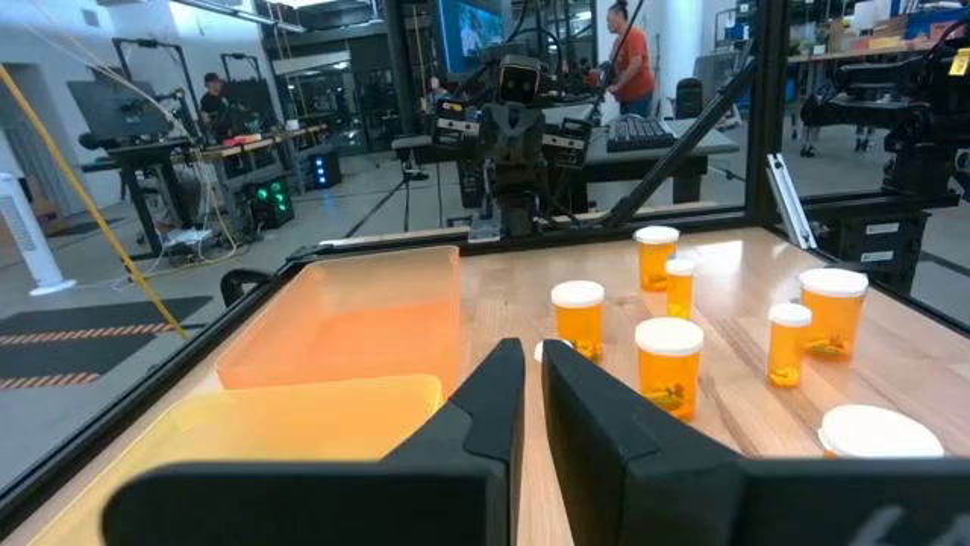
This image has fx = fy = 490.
Tell me if the white cap located at (669, 335) is further right than the fingers. Yes.
Tell me if the small bottle located at (790, 316) is further right than the fingers. Yes.
how far ahead of the gripper tips is the small bottle located at (790, 316) along its axis
Say it as you would aloud. Twenty-three centimetres.
